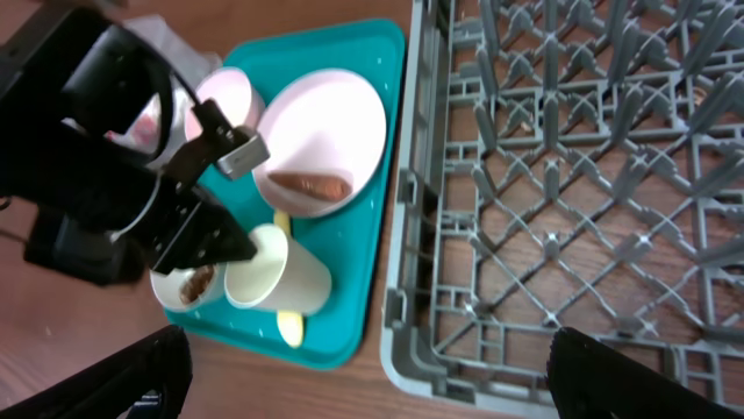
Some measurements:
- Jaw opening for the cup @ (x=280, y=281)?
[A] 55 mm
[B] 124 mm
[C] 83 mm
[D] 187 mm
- C
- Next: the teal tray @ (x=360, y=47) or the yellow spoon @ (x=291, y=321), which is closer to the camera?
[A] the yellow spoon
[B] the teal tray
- A
